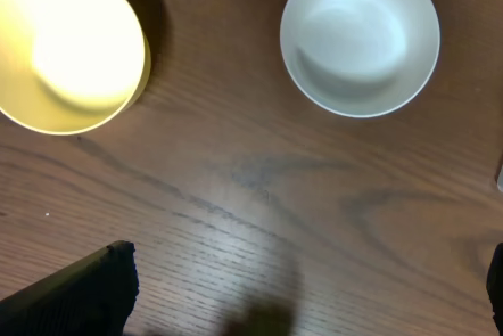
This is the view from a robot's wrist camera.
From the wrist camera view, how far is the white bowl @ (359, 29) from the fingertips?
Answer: 25.7 centimeters.
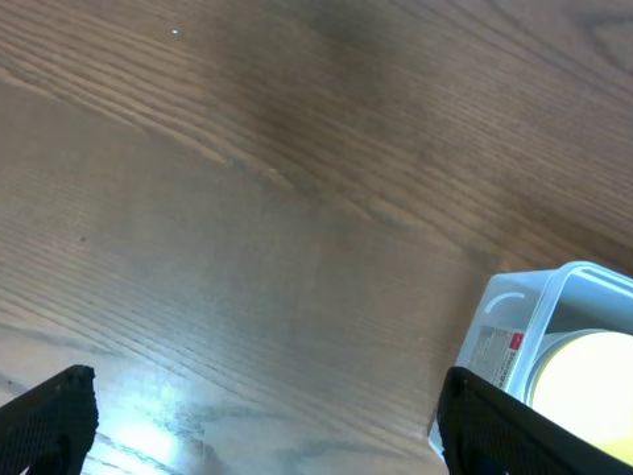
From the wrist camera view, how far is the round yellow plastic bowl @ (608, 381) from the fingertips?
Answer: 34.6 centimeters.
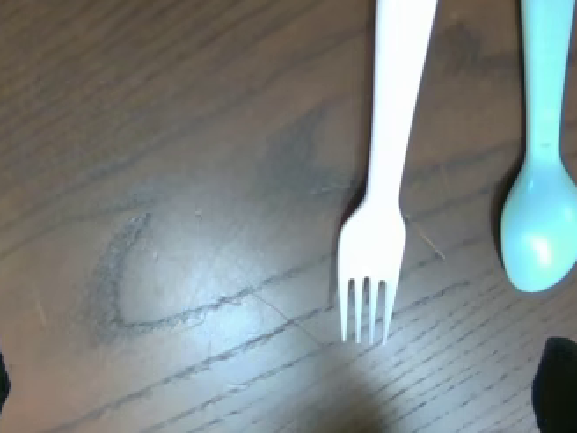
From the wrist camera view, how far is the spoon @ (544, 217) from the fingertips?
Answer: 15.8 centimeters.
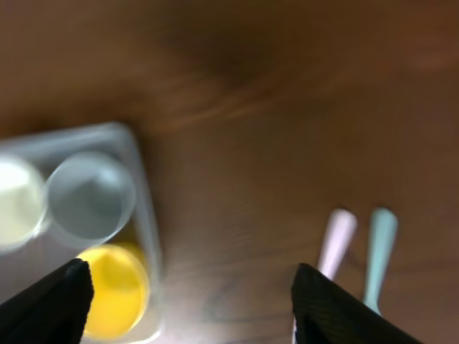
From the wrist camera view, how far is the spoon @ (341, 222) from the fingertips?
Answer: 30.5 centimeters.
